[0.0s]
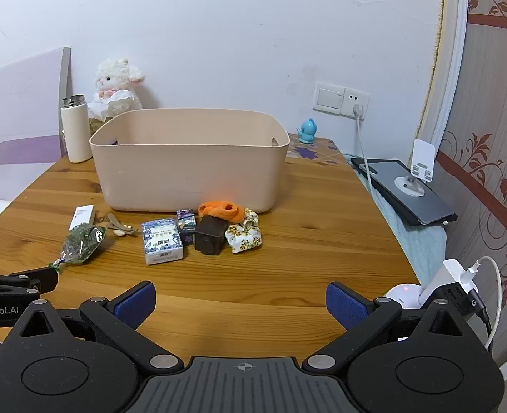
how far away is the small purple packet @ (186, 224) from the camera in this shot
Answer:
The small purple packet @ (186, 224) sits about 0.341 metres away.
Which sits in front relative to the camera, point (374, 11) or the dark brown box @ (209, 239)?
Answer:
It looks like the dark brown box @ (209, 239) is nearer.
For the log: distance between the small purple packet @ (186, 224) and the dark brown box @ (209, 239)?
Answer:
About 0.044 metres, straight-line.
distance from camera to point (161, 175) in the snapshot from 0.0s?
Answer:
Approximately 0.343 metres.
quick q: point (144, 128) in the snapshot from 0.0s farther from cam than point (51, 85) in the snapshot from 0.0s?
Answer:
No
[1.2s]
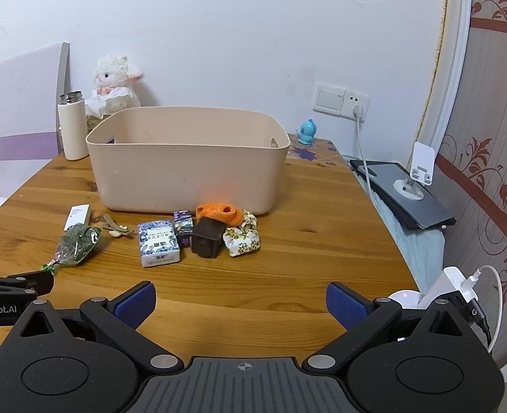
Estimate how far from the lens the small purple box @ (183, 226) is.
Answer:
0.333 metres.
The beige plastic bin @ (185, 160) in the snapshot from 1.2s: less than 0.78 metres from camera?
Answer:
Yes
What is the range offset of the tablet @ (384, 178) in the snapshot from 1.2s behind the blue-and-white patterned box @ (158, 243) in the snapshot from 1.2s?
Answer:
Something like 0.405 metres.
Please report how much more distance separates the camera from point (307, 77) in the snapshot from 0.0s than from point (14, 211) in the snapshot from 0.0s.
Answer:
My estimate is 0.351 metres.
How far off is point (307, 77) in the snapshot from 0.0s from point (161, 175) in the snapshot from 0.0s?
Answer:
It's about 0.563 metres.
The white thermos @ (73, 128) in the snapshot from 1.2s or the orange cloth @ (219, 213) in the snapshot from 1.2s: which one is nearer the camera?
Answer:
The orange cloth, by the look of it.
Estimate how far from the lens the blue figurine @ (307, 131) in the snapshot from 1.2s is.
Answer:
I'd say 0.706 metres.
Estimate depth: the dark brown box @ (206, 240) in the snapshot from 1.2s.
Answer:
Estimated at 0.312 metres.
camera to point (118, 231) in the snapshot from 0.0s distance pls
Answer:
About 0.335 metres.
